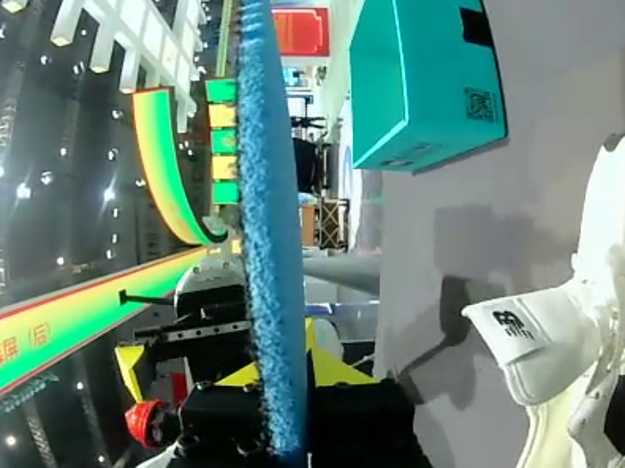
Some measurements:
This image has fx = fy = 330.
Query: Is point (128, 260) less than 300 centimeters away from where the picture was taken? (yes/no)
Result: No
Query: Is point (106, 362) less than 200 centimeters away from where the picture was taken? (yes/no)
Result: No
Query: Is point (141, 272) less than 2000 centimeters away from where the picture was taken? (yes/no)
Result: Yes
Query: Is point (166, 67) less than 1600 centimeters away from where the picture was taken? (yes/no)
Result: Yes
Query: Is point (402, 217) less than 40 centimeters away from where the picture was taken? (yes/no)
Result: No
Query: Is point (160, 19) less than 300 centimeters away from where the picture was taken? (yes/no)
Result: No
